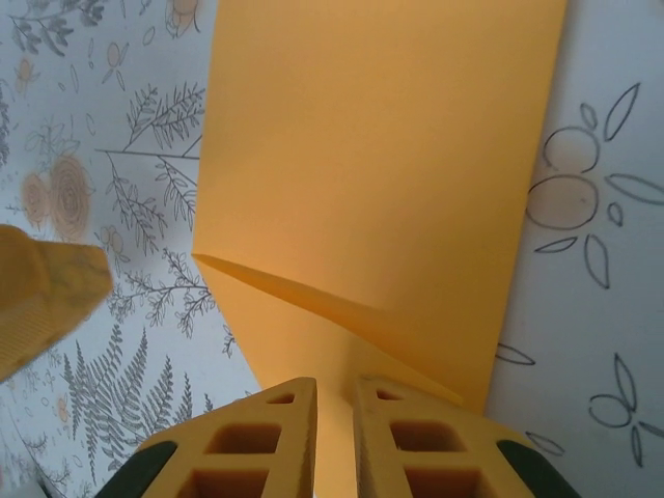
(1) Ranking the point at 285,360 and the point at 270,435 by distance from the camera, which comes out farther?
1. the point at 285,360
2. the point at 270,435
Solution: 1
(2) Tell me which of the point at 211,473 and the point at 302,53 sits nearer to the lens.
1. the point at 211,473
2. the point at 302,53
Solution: 1
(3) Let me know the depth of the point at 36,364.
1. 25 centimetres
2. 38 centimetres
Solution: 1
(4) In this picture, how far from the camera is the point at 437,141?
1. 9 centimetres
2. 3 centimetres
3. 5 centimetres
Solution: 1
